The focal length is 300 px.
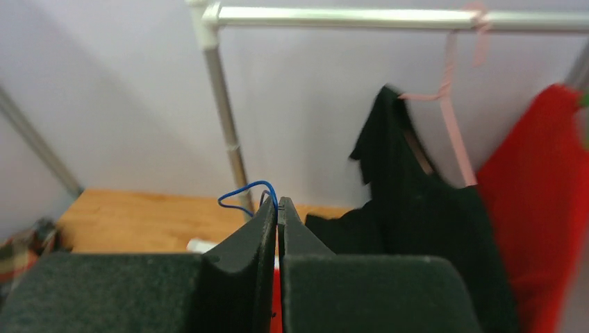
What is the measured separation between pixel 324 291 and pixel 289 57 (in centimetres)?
56.7

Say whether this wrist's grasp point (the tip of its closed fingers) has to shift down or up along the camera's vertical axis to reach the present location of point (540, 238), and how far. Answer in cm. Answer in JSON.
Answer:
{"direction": "down", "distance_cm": 5.8}

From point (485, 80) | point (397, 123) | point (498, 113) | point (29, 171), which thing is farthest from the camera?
point (29, 171)

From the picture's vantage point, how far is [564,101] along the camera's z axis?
388 millimetres

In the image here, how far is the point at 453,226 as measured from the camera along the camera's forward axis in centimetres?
33.6

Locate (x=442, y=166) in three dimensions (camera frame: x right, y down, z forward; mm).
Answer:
(326, 3, 645)

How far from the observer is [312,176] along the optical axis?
2.462 feet

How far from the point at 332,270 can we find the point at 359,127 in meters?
0.62

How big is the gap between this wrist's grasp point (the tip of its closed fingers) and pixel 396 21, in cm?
24.2

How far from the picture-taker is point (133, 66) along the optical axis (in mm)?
622

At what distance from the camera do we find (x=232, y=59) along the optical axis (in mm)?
578

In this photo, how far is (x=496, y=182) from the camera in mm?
515

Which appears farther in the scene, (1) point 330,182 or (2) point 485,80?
(1) point 330,182

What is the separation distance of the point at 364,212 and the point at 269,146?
0.960ft

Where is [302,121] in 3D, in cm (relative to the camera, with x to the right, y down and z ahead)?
(2.3, -9.4, 64.6)

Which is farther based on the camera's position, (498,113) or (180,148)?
(180,148)

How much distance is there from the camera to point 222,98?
0.40 m

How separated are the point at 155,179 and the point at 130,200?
0.11 metres

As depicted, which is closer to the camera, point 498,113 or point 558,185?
point 558,185

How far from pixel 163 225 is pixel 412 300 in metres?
0.87

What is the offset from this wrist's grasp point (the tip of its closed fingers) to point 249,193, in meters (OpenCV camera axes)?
(-0.070, 0.033, 0.392)

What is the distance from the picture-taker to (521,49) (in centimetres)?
47.3

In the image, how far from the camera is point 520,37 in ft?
1.51

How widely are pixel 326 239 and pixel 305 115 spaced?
285 millimetres

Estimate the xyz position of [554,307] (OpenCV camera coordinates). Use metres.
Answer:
(0.219, 0.119, 0.247)

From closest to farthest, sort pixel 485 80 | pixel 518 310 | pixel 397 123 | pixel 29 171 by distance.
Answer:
pixel 518 310 → pixel 397 123 → pixel 485 80 → pixel 29 171

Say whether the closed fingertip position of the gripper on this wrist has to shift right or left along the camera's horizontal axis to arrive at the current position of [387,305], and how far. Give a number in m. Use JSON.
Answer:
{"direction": "right", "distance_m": 0.016}
